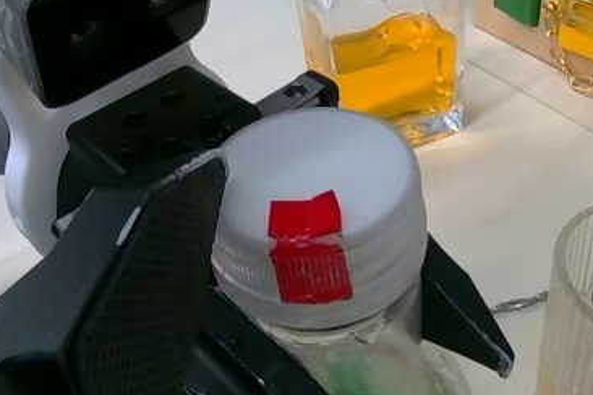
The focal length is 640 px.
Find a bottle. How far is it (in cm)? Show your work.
Pixel: (383, 10)
Edges: (303, 33), (462, 33)
Apparent size = 462 - 303 = 159 px
Real size: about 9.6 cm
Distance from the camera = focal length * real size / apparent size = 640 * 9.6 / 159 = 38.6 cm
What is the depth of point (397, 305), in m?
0.119
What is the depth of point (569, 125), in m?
0.433
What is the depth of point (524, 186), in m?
0.389
